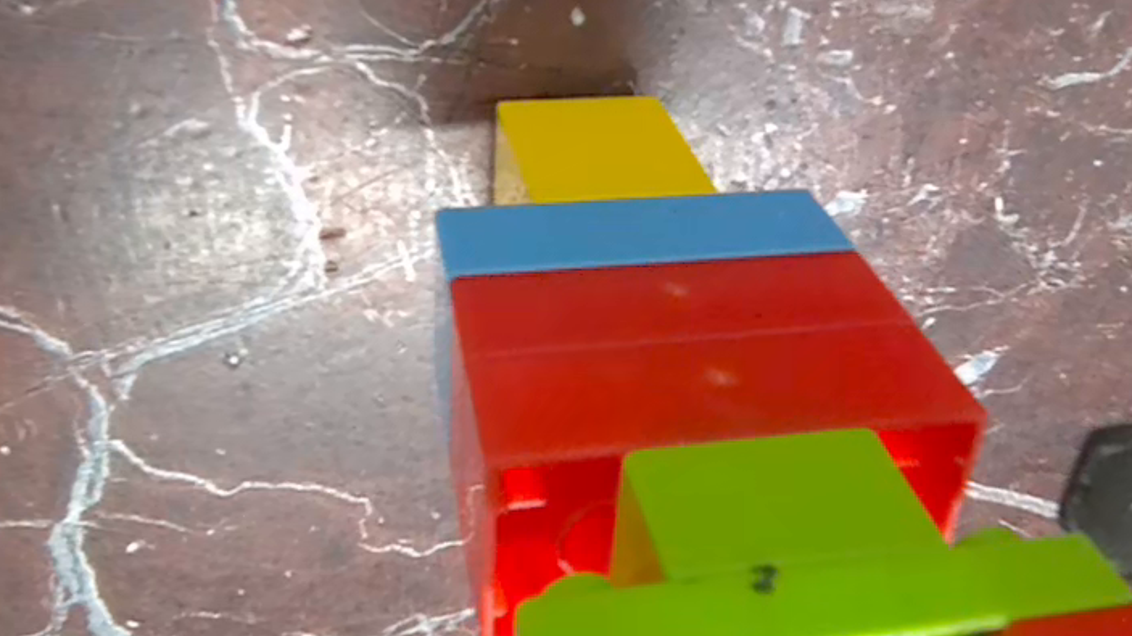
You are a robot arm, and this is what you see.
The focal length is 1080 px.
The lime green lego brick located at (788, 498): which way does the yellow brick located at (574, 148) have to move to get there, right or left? Right.
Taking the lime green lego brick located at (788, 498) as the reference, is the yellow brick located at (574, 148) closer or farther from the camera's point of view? Farther.
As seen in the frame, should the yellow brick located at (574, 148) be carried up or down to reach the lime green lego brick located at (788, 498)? Down.
